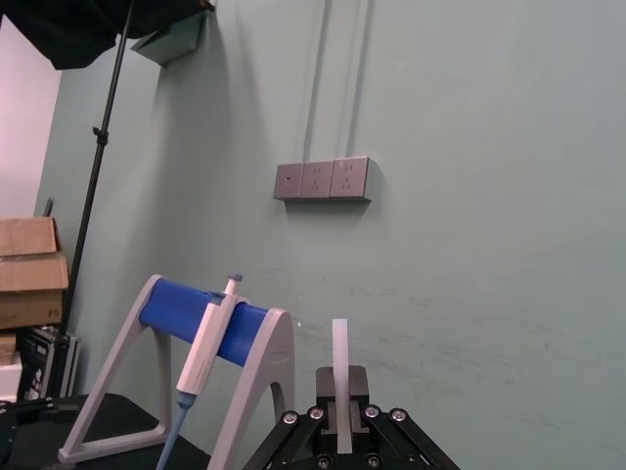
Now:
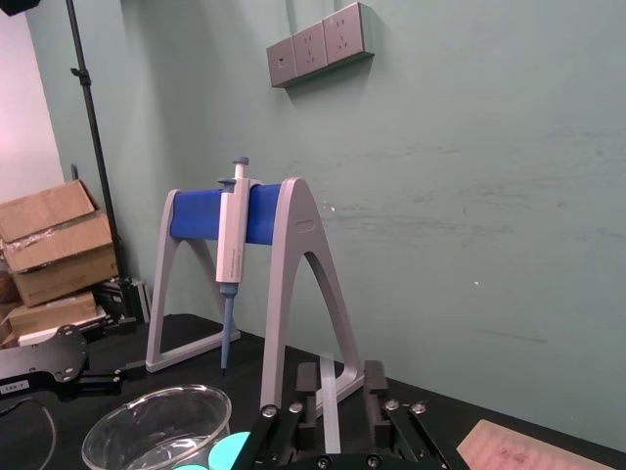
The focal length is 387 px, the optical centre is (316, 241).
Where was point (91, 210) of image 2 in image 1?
[52, 250]
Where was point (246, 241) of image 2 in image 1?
[218, 354]
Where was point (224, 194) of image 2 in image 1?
[210, 304]
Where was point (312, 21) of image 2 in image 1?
[325, 157]
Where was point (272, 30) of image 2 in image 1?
[287, 151]
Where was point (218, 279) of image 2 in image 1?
[179, 387]
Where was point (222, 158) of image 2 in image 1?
[207, 246]
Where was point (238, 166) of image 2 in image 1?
[231, 282]
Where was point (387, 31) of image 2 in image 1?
[386, 187]
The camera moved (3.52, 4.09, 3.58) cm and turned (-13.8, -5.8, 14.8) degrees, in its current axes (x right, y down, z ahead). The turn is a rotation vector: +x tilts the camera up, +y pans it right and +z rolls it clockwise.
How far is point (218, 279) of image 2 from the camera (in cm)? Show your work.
In image 1: (179, 387)
Lens distortion: small
With the camera's turn undone = (179, 387) rotated by (13.8, 5.8, -14.8) degrees = (255, 308)
Parallax in x = 255 − 218 = 37 px
Pixels from centre = 255 − 316 = -61 px
Depth = (focal length × move right − pixels from centre × move ahead) ÷ parallax = (387 × 3.52 − (-61) × 3.58) ÷ 37 = (1362.24 − (-218.38)) ÷ 37 = 1580.62 ÷ 37 = 42.7 cm
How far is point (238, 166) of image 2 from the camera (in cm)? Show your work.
In image 1: (231, 282)
Lens distortion: small
With the camera's turn undone = (231, 282) rotated by (13.8, 5.8, -14.8) degrees = (272, 204)
Parallax in y = 204 − 166 = 38 px
Pixels from centre = 204 − 241 = -37 px
Depth = (focal length × move down − pixels from centre × move ahead) ÷ parallax = (387 × 4.09 − (-37) × 3.58) ÷ 38 = (1582.83 − (-132.46)) ÷ 38 = 1715.29 ÷ 38 = 45.1 cm
